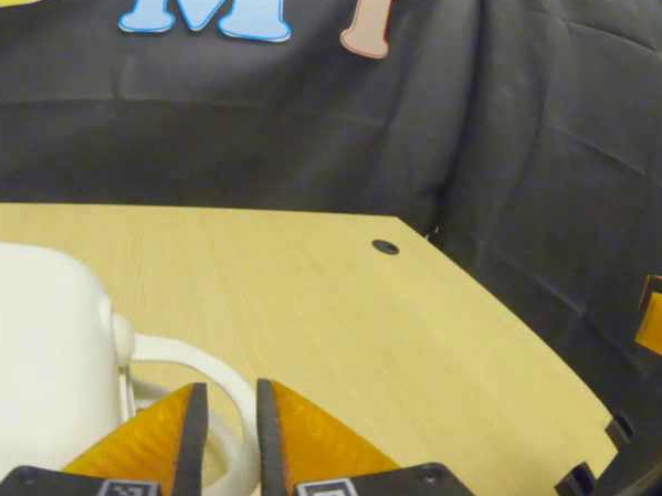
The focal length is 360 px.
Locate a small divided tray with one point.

no small divided tray visible

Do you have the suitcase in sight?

no

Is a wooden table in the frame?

yes

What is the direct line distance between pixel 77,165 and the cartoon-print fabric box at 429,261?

no cartoon-print fabric box in this image

